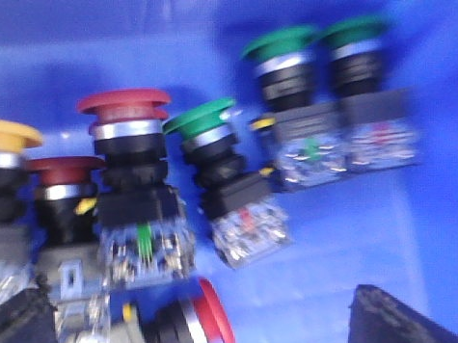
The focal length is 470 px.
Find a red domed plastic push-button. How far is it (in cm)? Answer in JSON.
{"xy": [208, 307], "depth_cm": 21.3}
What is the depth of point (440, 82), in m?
0.225
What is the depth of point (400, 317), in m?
0.085
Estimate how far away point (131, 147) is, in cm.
18.8
